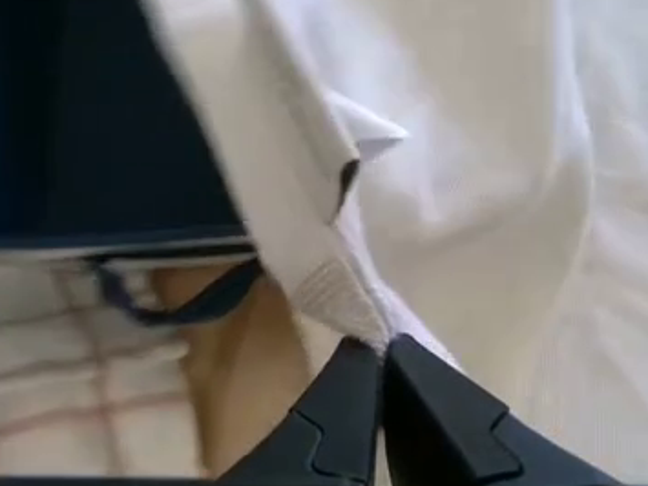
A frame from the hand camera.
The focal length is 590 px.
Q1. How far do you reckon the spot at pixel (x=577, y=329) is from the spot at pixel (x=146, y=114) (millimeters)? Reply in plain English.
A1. In the real scene, the spot at pixel (x=577, y=329) and the spot at pixel (x=146, y=114) are separated by 285 mm, point to point.

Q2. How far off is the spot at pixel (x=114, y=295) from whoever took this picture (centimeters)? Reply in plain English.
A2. The z-distance from the camera to the spot at pixel (x=114, y=295) is 24.9 cm.

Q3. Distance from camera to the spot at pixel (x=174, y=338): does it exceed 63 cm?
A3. nope

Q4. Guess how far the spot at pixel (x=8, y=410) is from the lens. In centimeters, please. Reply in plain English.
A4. Looking through the camera, the spot at pixel (x=8, y=410) is about 25.9 cm away.

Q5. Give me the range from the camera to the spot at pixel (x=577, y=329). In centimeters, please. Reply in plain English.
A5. The depth of the spot at pixel (x=577, y=329) is 33.1 cm.

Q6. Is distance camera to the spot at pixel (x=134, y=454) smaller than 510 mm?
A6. yep

